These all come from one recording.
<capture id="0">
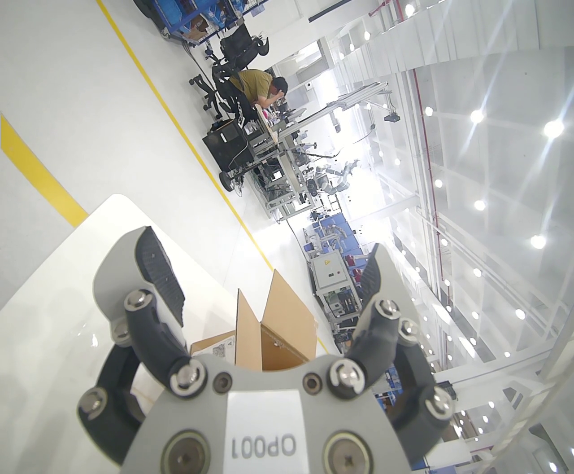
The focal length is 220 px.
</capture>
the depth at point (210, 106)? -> 3.00 meters
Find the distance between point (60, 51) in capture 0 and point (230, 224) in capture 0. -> 1.75 meters
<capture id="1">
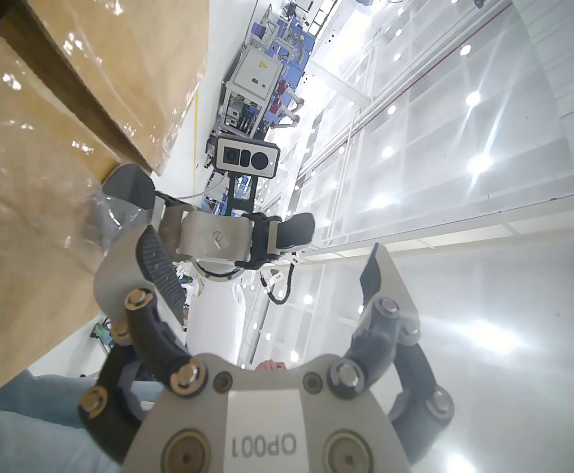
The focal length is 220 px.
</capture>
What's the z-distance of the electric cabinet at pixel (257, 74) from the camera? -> 3.98 meters
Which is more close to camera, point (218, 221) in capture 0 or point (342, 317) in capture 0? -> point (218, 221) in capture 0
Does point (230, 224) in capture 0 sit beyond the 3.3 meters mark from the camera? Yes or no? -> no
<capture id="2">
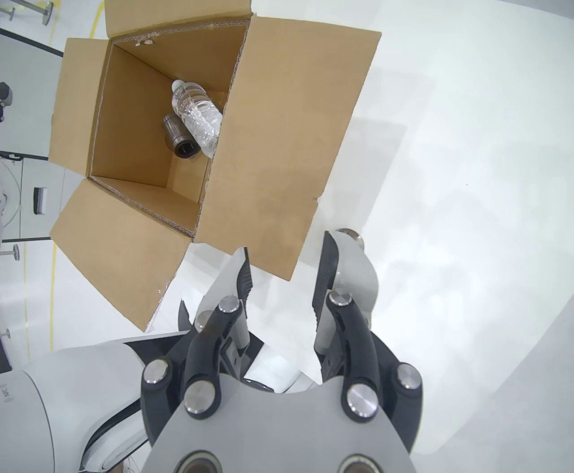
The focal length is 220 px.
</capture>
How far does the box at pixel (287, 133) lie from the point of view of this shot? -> 0.20 meters
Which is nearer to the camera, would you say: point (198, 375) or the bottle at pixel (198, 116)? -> point (198, 375)
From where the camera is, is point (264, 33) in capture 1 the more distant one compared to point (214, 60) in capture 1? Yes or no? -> yes
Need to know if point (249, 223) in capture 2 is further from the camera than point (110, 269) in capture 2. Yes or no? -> no
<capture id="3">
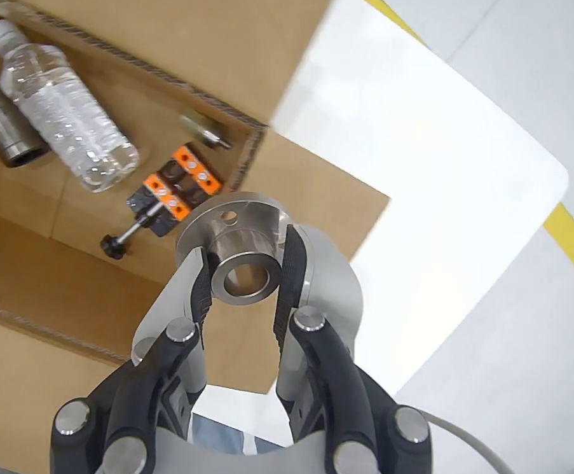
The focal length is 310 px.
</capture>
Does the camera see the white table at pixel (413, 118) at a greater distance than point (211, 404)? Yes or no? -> no
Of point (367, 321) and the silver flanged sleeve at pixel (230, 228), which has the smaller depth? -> the silver flanged sleeve at pixel (230, 228)
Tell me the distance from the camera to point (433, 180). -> 0.41 meters
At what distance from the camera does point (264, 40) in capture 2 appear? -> 0.19 meters
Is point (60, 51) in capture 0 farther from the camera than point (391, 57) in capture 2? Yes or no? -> yes
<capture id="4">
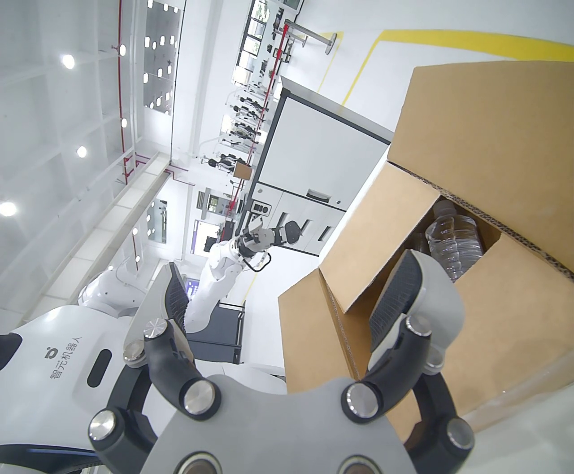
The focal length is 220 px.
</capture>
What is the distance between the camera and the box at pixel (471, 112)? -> 0.19 meters
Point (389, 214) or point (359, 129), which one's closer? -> point (389, 214)
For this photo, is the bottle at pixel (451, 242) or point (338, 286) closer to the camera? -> the bottle at pixel (451, 242)
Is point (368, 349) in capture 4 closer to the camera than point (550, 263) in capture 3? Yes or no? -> yes
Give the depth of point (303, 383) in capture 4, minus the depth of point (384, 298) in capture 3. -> -0.13 meters
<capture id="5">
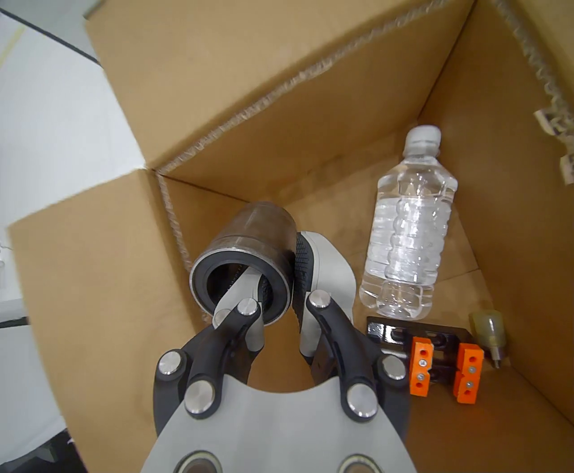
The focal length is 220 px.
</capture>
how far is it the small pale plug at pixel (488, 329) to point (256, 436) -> 0.27 meters
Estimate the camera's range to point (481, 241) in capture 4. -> 0.32 meters
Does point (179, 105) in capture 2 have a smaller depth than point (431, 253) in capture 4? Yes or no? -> no
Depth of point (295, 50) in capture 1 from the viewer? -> 5.17 meters
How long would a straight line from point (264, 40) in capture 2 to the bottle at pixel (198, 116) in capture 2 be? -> 0.23 meters
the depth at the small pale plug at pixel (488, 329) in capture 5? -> 0.22 meters
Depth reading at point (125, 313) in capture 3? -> 0.31 meters
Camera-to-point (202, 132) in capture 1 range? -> 4.07 meters
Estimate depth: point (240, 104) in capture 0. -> 2.90 meters
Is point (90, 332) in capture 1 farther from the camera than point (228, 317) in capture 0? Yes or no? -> yes
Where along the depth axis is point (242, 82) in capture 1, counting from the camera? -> 3.86 meters
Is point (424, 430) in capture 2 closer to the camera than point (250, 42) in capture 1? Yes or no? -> yes
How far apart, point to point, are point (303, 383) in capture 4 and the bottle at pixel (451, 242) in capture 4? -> 0.30 meters
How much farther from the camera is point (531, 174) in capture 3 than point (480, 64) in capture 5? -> 0.31 meters
